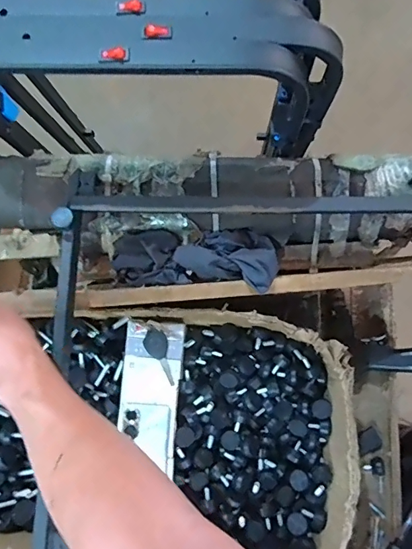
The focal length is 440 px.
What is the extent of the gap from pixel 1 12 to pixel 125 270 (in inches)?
13.02

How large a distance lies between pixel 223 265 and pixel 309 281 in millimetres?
116

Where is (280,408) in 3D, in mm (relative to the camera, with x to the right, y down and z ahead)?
(110, 198, 646)

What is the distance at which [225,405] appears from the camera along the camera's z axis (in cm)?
64.8

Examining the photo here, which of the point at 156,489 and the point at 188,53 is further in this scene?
the point at 188,53

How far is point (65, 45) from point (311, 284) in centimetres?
39.9

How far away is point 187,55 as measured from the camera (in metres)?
0.430

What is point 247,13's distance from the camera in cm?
44.7

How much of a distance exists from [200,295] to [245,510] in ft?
1.029

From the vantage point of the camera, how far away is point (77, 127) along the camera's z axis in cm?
108.3

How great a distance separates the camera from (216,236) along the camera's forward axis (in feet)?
1.939

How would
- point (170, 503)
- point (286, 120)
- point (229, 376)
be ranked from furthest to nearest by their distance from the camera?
1. point (229, 376)
2. point (286, 120)
3. point (170, 503)

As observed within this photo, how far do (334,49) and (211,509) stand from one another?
23.50 inches

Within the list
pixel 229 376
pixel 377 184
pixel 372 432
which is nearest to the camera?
pixel 377 184

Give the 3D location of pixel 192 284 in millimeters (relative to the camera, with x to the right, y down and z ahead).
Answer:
(-19, 13, 585)

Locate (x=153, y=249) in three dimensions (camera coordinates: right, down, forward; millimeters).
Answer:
(-72, -33, 598)

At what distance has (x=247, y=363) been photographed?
66.1cm

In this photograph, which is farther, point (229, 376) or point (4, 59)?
point (229, 376)

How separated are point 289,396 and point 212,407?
0.116 metres

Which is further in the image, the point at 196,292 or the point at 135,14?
the point at 196,292

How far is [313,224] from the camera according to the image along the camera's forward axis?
0.599m

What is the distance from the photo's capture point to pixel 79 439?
37.6cm

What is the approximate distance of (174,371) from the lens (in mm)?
617
